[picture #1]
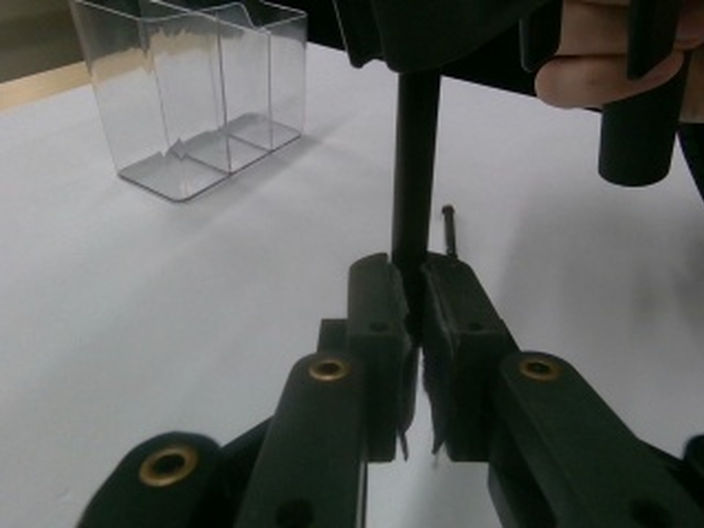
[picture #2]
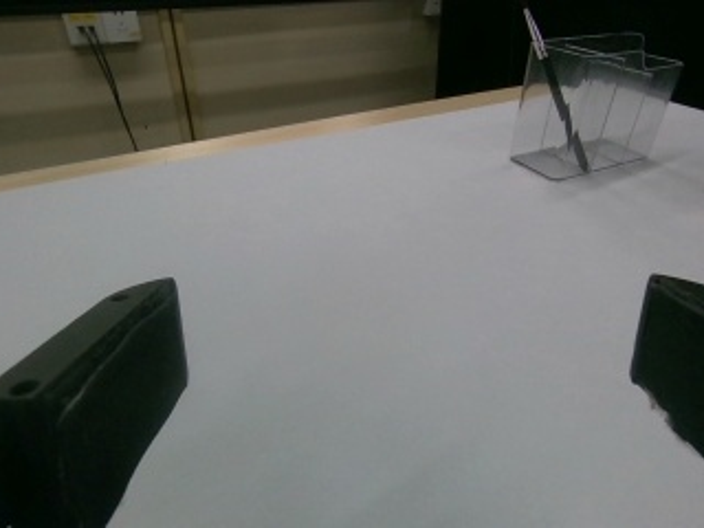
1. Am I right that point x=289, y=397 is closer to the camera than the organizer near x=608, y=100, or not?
Yes.
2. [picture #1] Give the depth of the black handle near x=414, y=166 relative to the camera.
9.2cm.
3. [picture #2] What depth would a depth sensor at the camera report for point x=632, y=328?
Estimated at 24.9cm.
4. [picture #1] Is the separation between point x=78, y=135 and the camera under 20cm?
No.
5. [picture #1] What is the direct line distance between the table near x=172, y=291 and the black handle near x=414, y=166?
roughly 17.0cm
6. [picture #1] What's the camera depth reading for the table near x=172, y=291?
Maybe 22.7cm.
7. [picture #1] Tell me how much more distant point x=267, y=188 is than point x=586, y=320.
Approximately 6.8cm.
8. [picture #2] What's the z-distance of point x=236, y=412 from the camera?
Estimated at 20.4cm.
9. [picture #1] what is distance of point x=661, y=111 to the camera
Maybe 16.1cm.
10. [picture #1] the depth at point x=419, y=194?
It's roughly 9.1cm from the lens.
